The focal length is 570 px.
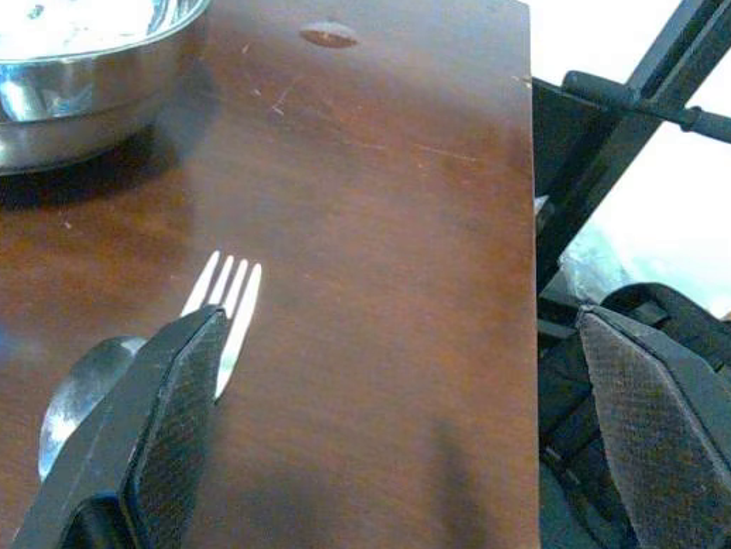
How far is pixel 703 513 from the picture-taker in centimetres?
7.5

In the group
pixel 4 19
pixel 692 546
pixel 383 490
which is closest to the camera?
pixel 692 546

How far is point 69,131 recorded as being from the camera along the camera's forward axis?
17.6 centimetres

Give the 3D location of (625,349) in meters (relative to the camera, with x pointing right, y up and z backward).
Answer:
(0.043, -0.012, -0.097)

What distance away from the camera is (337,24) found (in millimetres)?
377

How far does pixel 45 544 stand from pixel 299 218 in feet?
0.594

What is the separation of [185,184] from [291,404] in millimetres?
107

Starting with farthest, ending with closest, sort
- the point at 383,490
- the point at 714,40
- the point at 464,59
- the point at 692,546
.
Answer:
the point at 714,40 → the point at 464,59 → the point at 383,490 → the point at 692,546

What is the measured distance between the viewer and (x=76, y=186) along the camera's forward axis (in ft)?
0.701

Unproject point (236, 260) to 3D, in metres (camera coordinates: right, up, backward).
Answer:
(-0.048, 0.005, -0.209)

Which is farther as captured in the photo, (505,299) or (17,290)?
(505,299)

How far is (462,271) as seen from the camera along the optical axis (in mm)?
239

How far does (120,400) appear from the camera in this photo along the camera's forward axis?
7.8 centimetres

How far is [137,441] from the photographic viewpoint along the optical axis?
0.237ft

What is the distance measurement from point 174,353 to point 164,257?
12.2 cm

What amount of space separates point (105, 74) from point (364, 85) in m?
0.185

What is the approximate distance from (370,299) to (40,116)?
125 millimetres

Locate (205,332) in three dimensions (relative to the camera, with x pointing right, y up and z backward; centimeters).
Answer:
(-2.7, -1.0, -9.6)

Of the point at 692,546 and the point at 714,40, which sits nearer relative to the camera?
the point at 692,546

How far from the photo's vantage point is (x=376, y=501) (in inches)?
6.41

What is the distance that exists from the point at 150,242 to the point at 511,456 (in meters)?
0.144

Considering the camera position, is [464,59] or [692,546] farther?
[464,59]

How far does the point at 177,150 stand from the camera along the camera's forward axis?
245 millimetres
